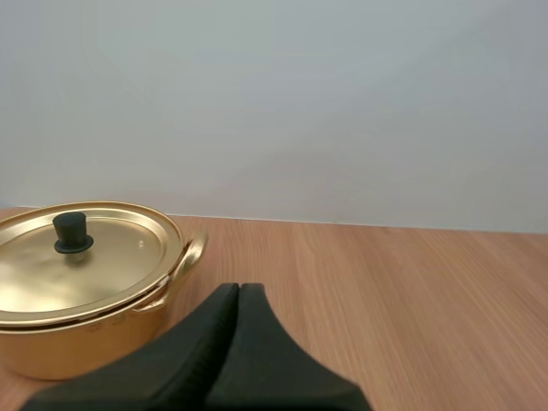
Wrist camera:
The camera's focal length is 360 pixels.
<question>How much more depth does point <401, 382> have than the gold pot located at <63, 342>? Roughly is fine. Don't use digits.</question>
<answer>Five centimetres.</answer>
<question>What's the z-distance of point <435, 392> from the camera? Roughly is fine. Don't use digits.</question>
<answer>Twenty-seven centimetres.</answer>
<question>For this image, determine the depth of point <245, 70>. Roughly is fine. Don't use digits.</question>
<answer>Forty-two centimetres.</answer>
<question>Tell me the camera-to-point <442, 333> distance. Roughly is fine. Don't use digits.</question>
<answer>Thirty-three centimetres.</answer>
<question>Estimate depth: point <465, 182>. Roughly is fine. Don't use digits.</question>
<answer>Forty-nine centimetres.</answer>
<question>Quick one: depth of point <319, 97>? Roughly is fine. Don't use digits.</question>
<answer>Forty-four centimetres.</answer>
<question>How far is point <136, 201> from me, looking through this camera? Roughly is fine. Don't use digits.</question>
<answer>Forty-nine centimetres.</answer>
